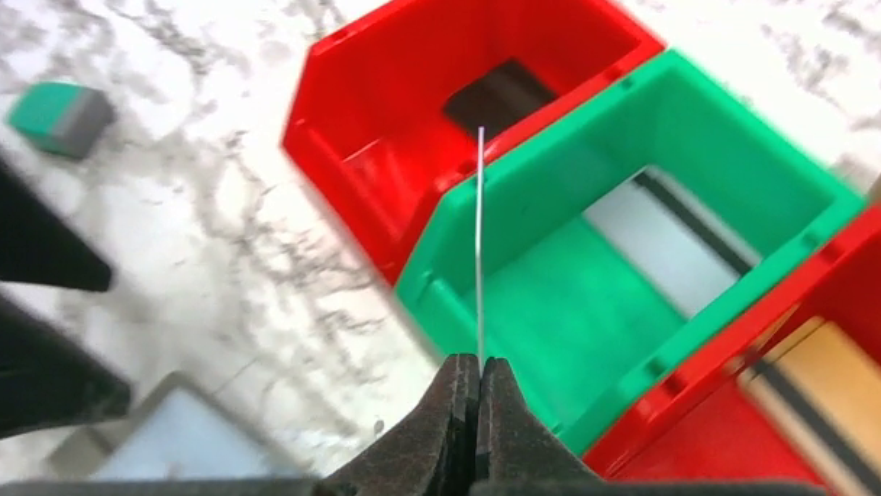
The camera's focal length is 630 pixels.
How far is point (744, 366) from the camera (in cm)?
29.3
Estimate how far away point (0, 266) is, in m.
0.258
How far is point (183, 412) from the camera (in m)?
0.323
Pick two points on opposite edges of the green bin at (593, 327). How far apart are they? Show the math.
Actual size ≈ 11.8 cm
Edges: (545, 130), (719, 330)
Size in the image = √((719 − 545)² + (330 − 130)²) = 265 px
